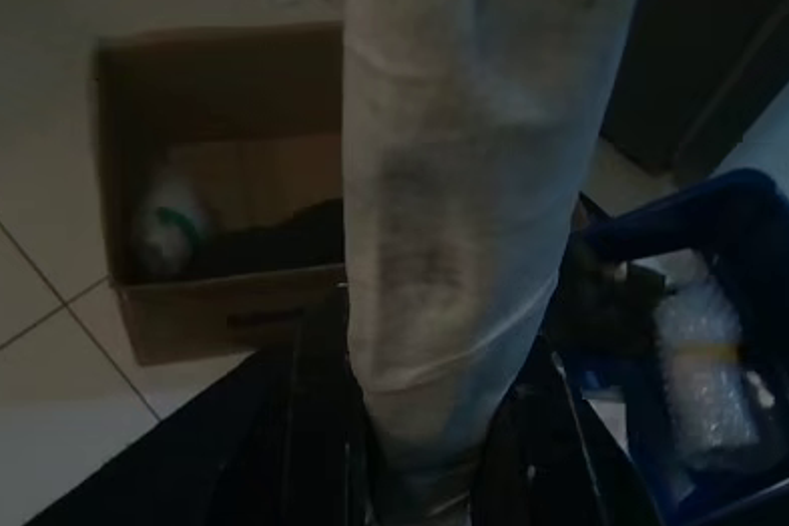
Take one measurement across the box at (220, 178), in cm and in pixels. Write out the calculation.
True size: about 31.5 cm
Opposite edges: (214, 28), (229, 351)
Apparent size = sqrt((229 - 214)^2 + (351 - 28)^2) = 323 px
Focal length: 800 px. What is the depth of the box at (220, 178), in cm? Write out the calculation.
Depth = focal length * true size / apparent size = 800 * 31.5 / 323 = 78.0 cm
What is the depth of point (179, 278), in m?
0.78
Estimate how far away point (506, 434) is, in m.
0.07
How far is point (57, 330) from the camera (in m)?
0.79
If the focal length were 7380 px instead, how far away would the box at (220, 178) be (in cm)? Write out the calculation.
Depth = focal length * true size / apparent size = 7380 * 31.5 / 323 = 719.7 cm
